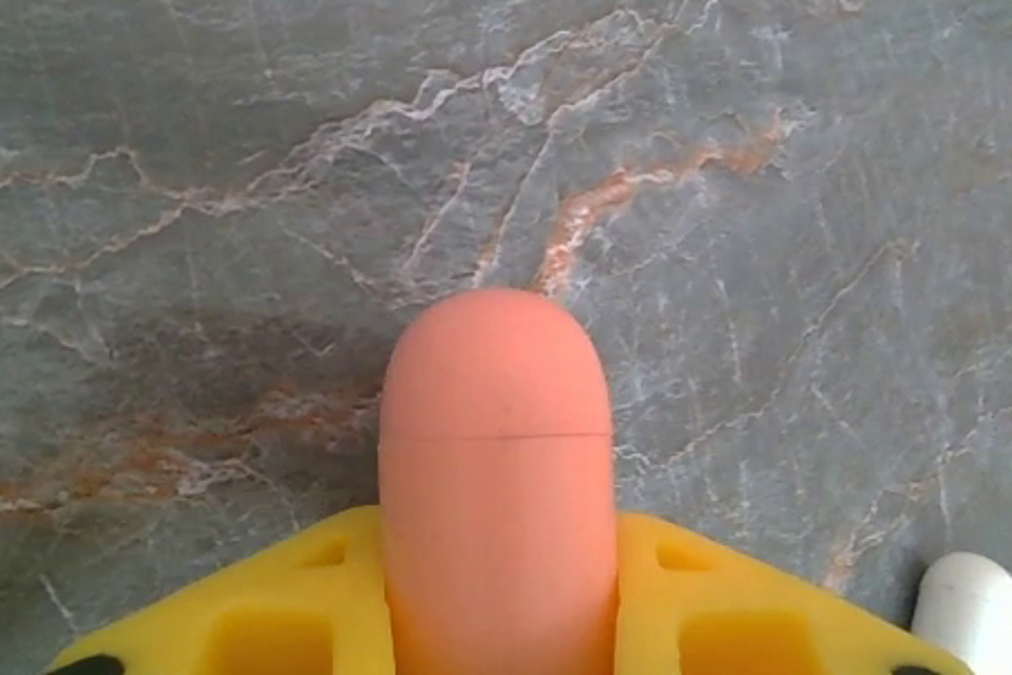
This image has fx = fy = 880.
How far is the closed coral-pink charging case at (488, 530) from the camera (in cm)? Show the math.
Actual span ≈ 1.9 cm
Edge pixels: (383, 530), (615, 530)
Apparent span = 615 - 383 = 232 px
Distance = focal length * actual span / apparent span = 880 * 1.9 / 232 = 7.2 cm
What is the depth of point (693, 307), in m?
0.17
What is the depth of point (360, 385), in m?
0.12
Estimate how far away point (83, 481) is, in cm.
9.8
